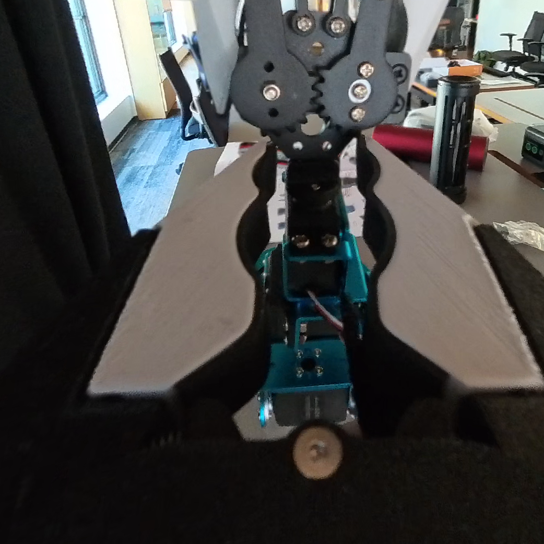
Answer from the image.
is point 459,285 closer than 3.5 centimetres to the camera No.
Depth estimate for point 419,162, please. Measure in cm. 71.6 centimetres.
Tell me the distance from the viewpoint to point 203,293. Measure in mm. 82 millimetres.
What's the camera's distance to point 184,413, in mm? 72 millimetres.
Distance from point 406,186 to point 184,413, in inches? 2.7 inches.
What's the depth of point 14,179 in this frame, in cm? 25.7 centimetres.
